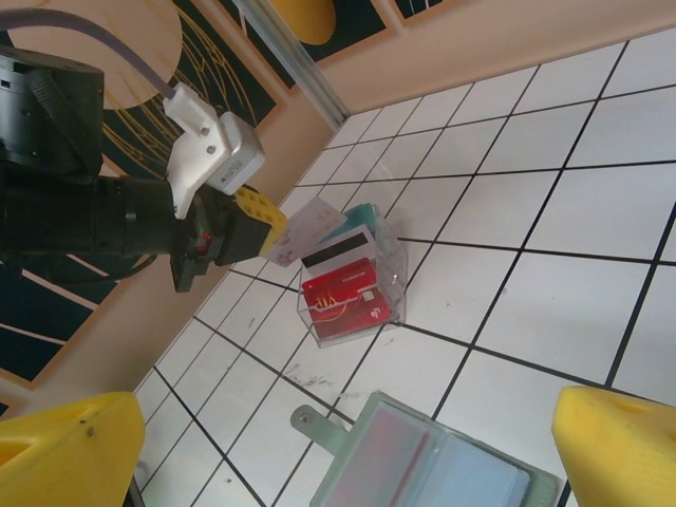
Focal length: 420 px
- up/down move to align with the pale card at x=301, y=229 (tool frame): down: 8.8cm
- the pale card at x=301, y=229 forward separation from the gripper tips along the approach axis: 31.6cm
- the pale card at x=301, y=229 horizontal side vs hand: left
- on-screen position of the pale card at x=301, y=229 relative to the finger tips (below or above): above
